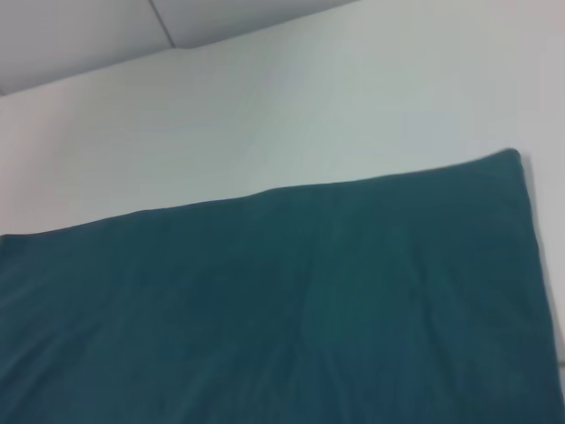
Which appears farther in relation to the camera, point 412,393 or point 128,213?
point 128,213

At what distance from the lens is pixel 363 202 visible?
46.0 cm

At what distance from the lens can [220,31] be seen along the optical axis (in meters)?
0.849

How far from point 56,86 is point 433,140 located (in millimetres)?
730

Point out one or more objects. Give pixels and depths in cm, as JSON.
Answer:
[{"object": "shirt", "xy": [286, 303], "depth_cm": 40.7}]

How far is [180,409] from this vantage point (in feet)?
1.213

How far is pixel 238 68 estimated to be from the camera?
0.756m

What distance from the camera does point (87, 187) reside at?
655 mm

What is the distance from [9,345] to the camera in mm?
484

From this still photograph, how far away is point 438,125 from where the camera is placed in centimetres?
50.4

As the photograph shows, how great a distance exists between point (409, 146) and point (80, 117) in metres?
0.535

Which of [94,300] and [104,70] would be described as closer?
[94,300]

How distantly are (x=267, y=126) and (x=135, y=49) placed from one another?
0.410m

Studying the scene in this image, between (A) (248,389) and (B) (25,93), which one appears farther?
(B) (25,93)

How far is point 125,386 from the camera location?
0.402m

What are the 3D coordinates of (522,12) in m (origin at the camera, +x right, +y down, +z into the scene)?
(0.260, -0.216, 0.597)

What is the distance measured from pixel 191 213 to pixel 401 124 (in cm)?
22.0

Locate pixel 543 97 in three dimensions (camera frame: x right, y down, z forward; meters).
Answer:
(0.227, -0.099, 0.479)
